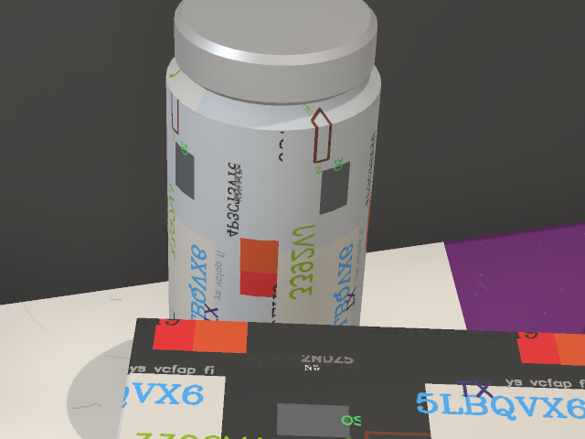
**Determine whether pixel (392,316) is positioned at a distance of less than 73 centimetres from the camera.**
Yes

**Guess how far the jar near (271,159) is from the lens. [cm]**
35 centimetres

**depth of pixel (383,194)
[cm]**
49 centimetres

**Find the distance between pixel (49,140) and the camera. [cm]**
43 centimetres

